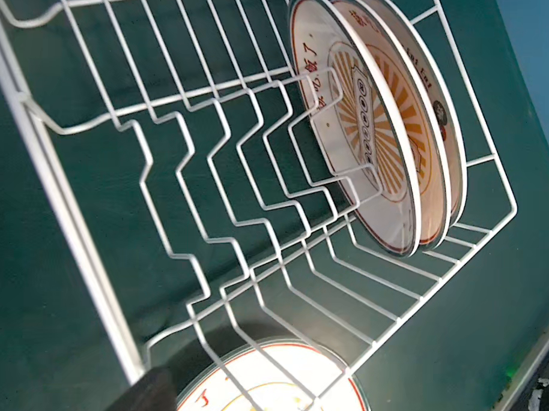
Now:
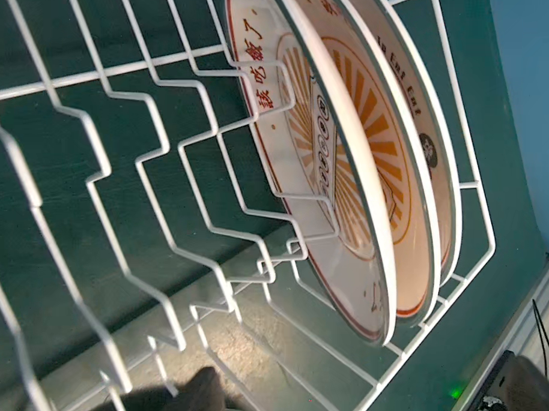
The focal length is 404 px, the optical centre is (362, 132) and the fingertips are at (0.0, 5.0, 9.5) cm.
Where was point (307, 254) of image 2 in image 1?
[361, 213]
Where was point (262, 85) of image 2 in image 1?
[318, 93]
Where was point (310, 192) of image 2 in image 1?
[357, 165]
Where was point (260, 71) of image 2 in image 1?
[316, 81]
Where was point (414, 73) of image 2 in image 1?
[424, 60]
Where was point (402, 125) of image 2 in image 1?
[419, 95]
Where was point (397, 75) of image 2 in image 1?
[413, 61]
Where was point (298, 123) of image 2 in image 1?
[345, 112]
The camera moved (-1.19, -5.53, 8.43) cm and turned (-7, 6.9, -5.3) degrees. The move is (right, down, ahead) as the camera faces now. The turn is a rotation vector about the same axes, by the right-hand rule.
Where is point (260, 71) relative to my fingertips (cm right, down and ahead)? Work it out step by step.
In image 1: (316, 81)
Lens distortion: small
Without the rotation = (316, 81) rotated by (7, -6.9, 5.3) degrees = (272, 22)
Parallax in y = 22 - 71 = -49 px
Pixels from centre = 22 - 132 = -110 px
Depth = (focal length · move down - pixels from centre · move ahead) / parallax = (404 · (-5.53) - (-110) · 8.43) / (-49) = (-2234.12 - (-927.3)) / (-49) = -1306.82 / (-49) = 26.7 cm
Right of the camera ≈ -6.8 cm
Down from the camera ≈ -3.8 cm
From the fingertips = (right, down, depth) - fingertips = (-6.8, -3.8, 26.7) - (0.0, 5.0, 9.5) = (-6.8, -8.8, 17.2) cm
Between the fingers? no
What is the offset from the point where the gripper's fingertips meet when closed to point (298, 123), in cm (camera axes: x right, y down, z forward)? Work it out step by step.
In image 1: (345, 112)
Lens distortion: small
Without the rotation = (345, 112) rotated by (7, -6.9, 5.3) degrees = (300, 58)
Parallax in y = 58 - 123 = -65 px
Pixels from centre = 58 - 132 = -74 px
Depth = (focal length · move down - pixels from centre · move ahead) / parallax = (404 · (-5.53) - (-74) · 8.43) / (-65) = (-2234.12 - (-623.82)) / (-65) = -1610.3 / (-65) = 24.8 cm
Right of the camera = (x - centre x) · depth / focal length = (298 - 362) · 24.8 / 404 = -3.9 cm
Down from the camera = (y - centre y) · depth / focal length = (123 - 132) · 24.8 / 404 = -0.6 cm
From the fingertips = (right, down, depth) - fingertips = (-3.9, -0.6, 24.8) - (0.0, 5.0, 9.5) = (-3.9, -5.6, 15.3) cm
Between the fingers? no
